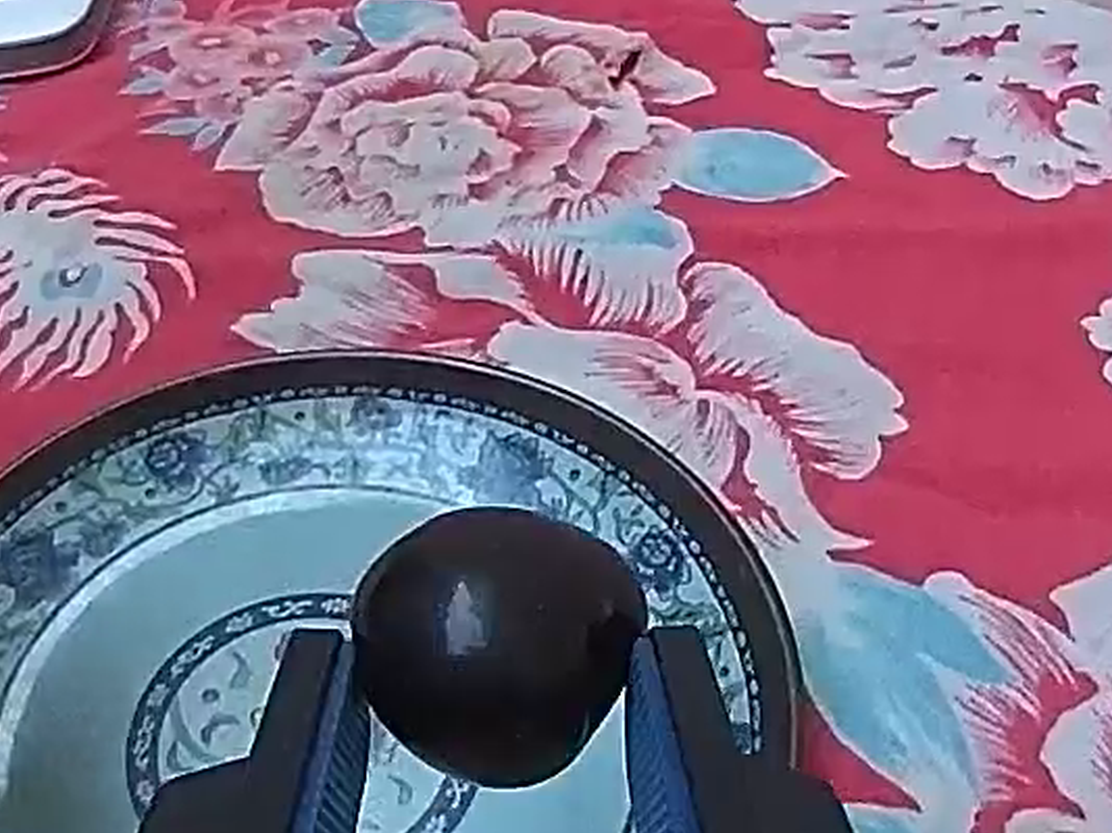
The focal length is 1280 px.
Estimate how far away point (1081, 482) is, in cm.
22.3
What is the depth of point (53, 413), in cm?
25.2
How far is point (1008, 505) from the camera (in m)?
0.220
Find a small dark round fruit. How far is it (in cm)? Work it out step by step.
Pixel: (496, 648)
Endpoints: (429, 762), (551, 518)
Size in pixels = √((551 - 429)² + (762 - 518)²) = 273 px
True size ≈ 2.6 cm
Distance from the camera = focal length × true size / size in pixels = 1280 × 2.6 / 273 = 12.2 cm
